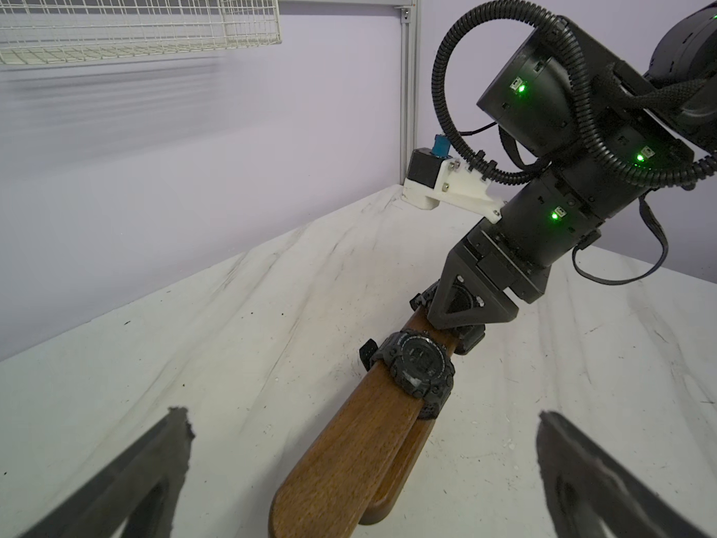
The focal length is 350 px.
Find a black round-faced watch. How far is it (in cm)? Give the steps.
Location: (418, 362)
Endpoints: (400, 386), (444, 349)
Apparent span = sqrt((444 - 400)**2 + (386 - 349)**2) = 57 px
Real span ~ 4.9 cm
Depth = focal length * real span / apparent span = 350 * 4.9 / 57 = 30.1 cm
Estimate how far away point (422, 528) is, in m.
0.271
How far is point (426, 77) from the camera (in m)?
0.805
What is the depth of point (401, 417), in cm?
26.2
